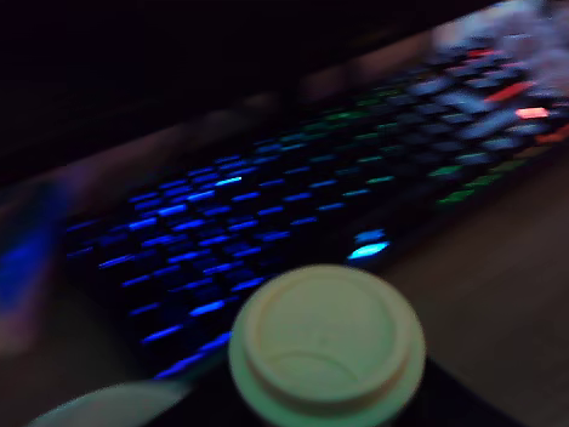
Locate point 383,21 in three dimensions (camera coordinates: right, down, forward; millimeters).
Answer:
(53, -102, 292)

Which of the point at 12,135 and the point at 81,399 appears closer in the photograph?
the point at 81,399

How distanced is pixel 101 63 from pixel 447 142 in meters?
0.215

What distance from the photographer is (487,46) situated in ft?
1.446

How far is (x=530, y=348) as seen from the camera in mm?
266

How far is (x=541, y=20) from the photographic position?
463mm

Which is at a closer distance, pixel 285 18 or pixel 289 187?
pixel 285 18

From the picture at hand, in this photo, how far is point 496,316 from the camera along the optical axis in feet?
0.932

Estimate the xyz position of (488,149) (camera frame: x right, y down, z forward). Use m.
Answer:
(0.129, -0.040, 0.344)

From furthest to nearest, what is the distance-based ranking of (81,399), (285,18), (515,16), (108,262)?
1. (515,16)
2. (108,262)
3. (285,18)
4. (81,399)

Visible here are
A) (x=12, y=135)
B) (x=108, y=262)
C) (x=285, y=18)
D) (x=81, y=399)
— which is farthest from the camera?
(x=108, y=262)

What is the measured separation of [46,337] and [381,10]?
0.254m

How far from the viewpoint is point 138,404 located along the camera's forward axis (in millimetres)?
182

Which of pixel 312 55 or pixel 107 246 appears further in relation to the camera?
pixel 107 246

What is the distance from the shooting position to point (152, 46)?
23.6 centimetres

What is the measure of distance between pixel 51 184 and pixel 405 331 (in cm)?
29.5

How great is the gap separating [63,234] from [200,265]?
87 millimetres

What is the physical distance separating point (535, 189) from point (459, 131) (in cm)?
6.5

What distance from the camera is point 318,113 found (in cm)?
38.0

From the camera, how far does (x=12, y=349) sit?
0.297m

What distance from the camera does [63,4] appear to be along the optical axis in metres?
0.211

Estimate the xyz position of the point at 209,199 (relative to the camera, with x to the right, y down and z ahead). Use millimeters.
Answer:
(-44, -8, 322)
